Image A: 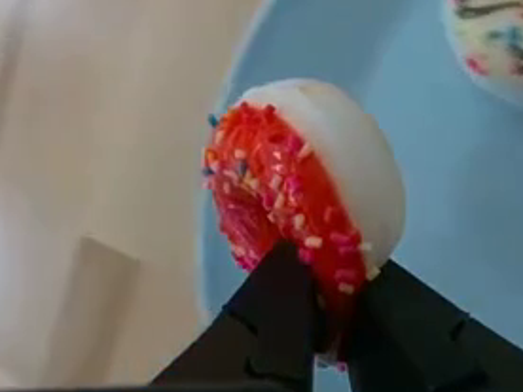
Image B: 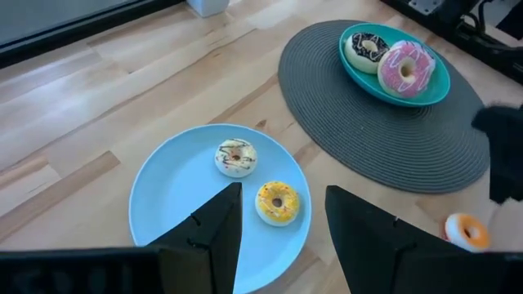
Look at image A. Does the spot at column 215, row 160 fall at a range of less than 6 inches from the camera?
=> Yes
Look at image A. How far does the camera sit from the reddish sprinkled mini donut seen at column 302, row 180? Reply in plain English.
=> Around 4 inches.
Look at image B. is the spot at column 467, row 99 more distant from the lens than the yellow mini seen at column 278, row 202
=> Yes
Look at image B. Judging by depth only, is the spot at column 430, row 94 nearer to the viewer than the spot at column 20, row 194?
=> No
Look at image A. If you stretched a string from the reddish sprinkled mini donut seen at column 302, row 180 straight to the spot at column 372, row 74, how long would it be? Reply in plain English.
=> Roughly 3 inches.
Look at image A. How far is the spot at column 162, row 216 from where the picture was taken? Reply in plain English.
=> Looks like 7 inches.
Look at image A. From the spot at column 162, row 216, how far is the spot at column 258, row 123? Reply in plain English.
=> 4 inches or so.
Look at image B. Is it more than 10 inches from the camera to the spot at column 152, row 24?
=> Yes
